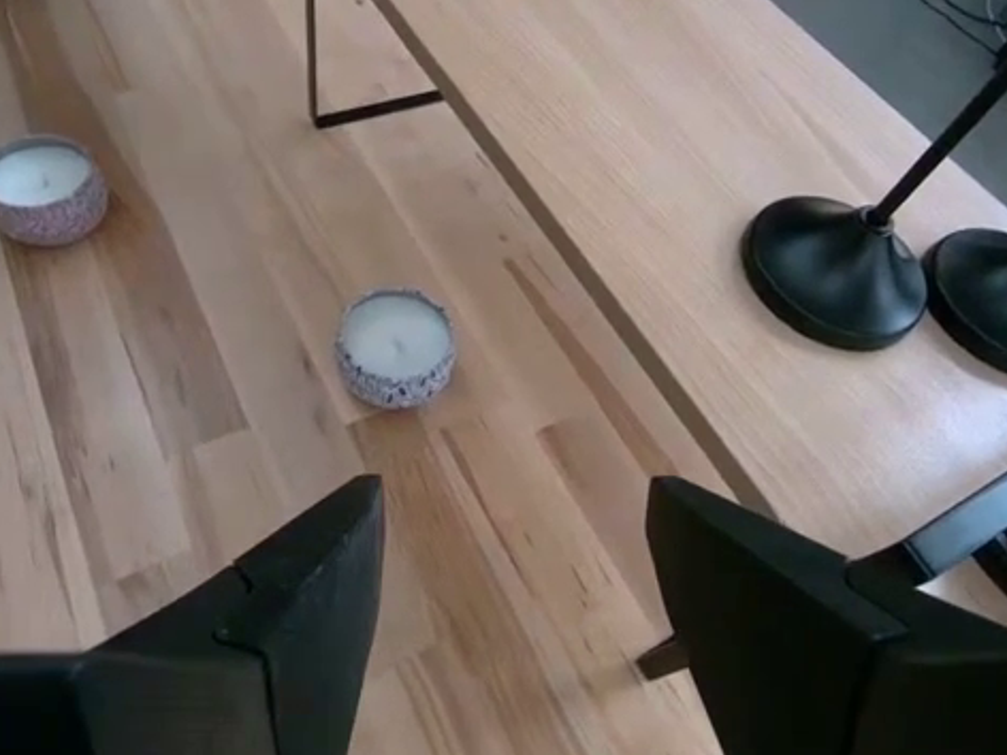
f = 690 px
> Suppose the taller holder at [830, 265] gets nudged to the right in the picture; would it end up more centred?
[A] no [B] yes
[A]
> If this image were displayed normally, would the part of the taller holder at [830, 265] show up on the right or left half?
[A] left [B] right
[B]
